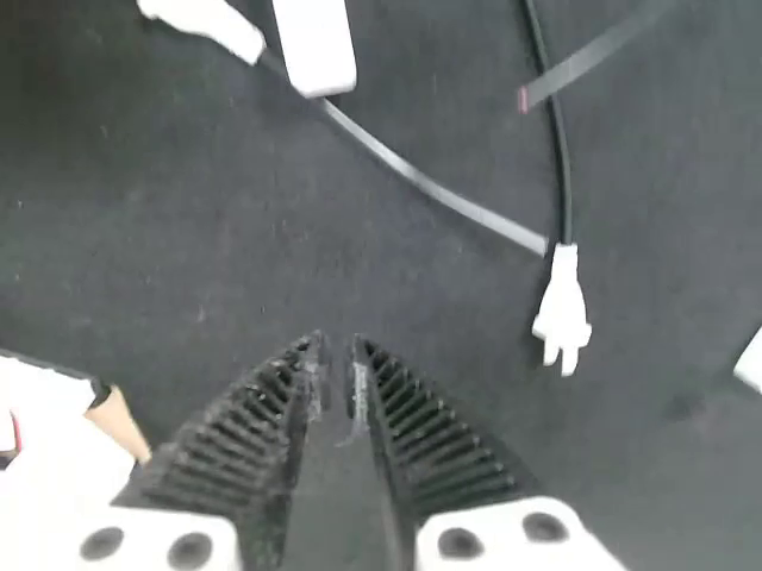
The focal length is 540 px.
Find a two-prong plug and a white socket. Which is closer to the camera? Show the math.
Two-prong plug: at (562, 317), depth ≈ 24.0 cm
White socket: at (311, 43), depth ≈ 18.9 cm
Comparison: 18.9 < 24.0
Closer to the camera: white socket
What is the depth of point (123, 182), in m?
0.208
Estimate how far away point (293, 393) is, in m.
0.108
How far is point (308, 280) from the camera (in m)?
0.230
